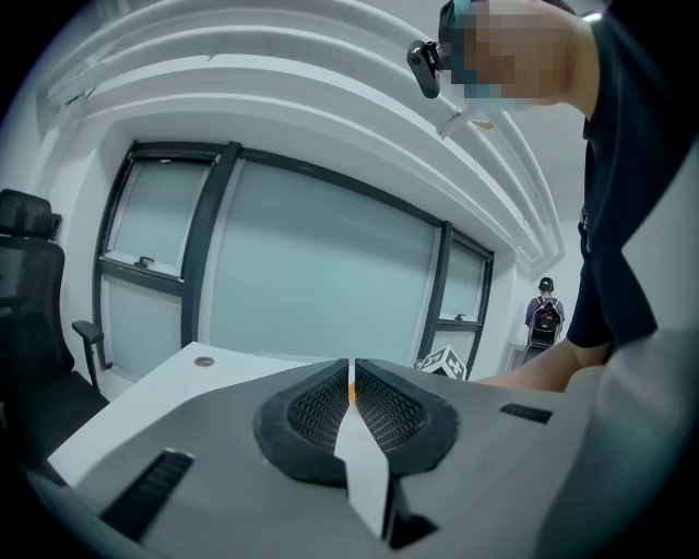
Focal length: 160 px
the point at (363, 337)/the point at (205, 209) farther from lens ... the point at (363, 337)
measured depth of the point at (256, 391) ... 0.063 meters
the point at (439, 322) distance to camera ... 1.335 meters
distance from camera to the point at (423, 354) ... 1.275 meters
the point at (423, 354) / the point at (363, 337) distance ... 0.583 meters
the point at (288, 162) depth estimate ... 0.868 meters
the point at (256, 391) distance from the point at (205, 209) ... 1.054 meters
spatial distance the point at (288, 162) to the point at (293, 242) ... 0.520 meters
